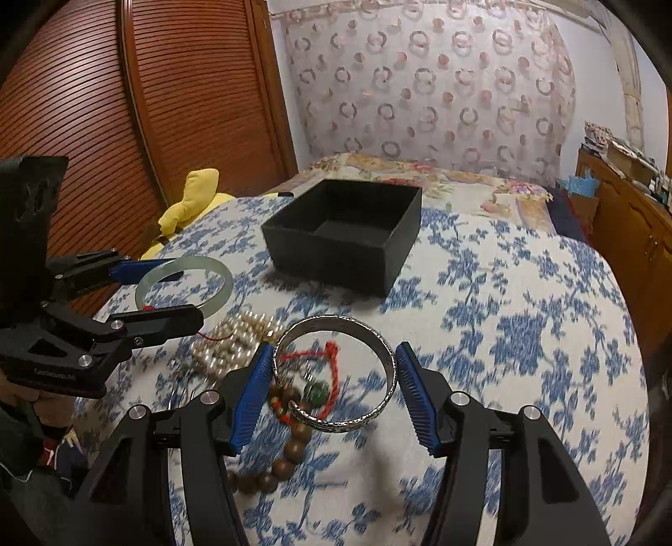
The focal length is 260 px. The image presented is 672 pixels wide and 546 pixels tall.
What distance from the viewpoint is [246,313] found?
0.216 metres

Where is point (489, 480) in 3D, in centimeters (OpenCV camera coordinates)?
(9.3, 11.9, 10.0)

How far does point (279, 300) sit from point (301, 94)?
7.547ft

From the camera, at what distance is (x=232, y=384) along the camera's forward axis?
3.31 inches

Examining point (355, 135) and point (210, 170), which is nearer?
point (210, 170)

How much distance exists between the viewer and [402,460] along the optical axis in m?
0.125

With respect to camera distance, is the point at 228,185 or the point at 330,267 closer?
the point at 330,267

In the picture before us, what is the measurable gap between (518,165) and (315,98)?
1748 millimetres

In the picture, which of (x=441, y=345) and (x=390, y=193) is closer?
(x=441, y=345)

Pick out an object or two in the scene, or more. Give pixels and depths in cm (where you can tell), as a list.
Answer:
- blue floral cloth (504, 336): 17.4 cm
- flowered cover (420, 177): 115.6 cm
- silver bangle (388, 365)
- green bead (318, 392): 16.4 cm

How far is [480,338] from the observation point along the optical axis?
0.178 meters

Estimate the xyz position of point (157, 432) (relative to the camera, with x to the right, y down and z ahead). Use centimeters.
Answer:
(-5.7, 4.8, 5.8)

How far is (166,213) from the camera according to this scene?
562mm

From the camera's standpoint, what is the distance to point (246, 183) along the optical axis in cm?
113.4

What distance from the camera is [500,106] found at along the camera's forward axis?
125.1 centimetres

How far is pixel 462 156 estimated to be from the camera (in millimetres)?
1662

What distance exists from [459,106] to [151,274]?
2090 mm

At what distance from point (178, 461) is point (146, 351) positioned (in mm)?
134
